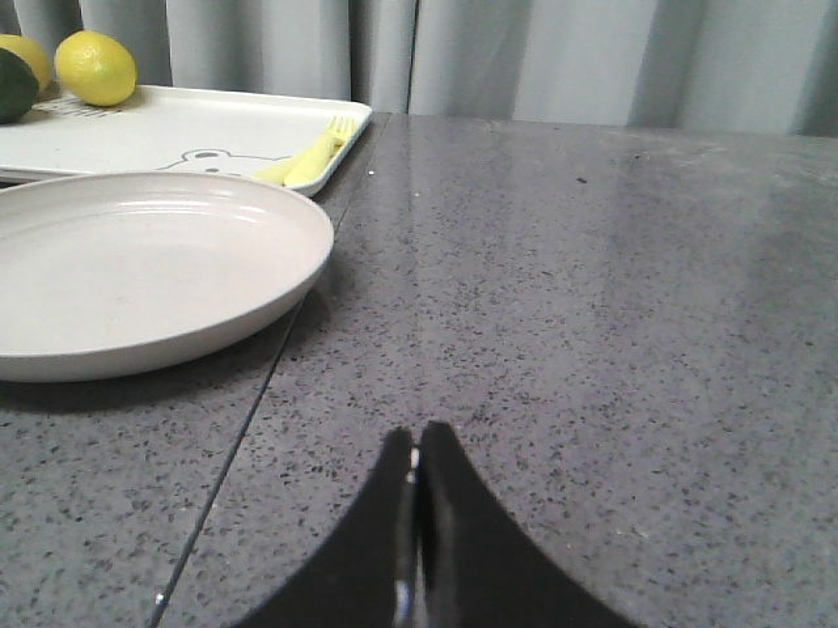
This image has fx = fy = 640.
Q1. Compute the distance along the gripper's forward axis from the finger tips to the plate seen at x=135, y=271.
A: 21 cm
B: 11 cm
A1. A

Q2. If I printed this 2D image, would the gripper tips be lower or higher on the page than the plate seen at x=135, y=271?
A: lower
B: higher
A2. A

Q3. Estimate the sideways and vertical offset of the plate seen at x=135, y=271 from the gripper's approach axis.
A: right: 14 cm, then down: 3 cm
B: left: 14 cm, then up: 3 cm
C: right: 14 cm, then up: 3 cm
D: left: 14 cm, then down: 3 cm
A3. D

